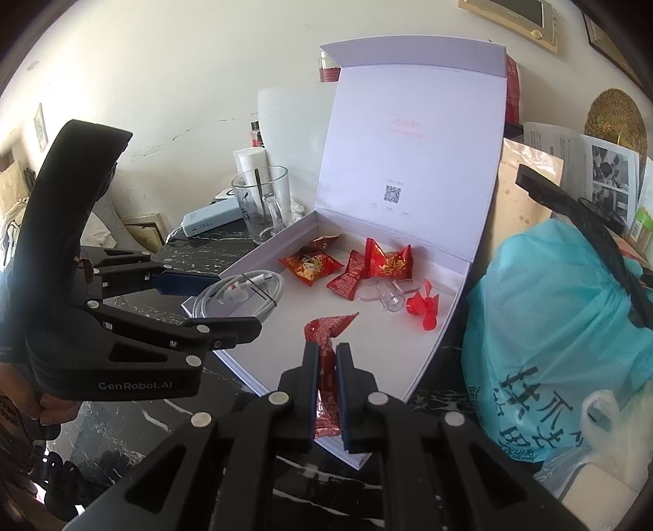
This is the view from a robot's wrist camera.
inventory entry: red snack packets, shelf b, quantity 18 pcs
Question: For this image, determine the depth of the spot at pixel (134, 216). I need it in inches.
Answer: about 35.0 inches

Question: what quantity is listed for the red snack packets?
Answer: the listed quantity is 18 pcs.

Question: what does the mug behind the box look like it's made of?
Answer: clear glass

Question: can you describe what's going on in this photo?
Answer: a black gripper is reaching over an open white box on a dark marbled surface, with a shiny red packet at its jaws. a few more red packets and small items sit in the box, and a second black device marked genrobotai is on the left. around it there's a glass mug, a bright blue bag and other clutter against a pale wall.

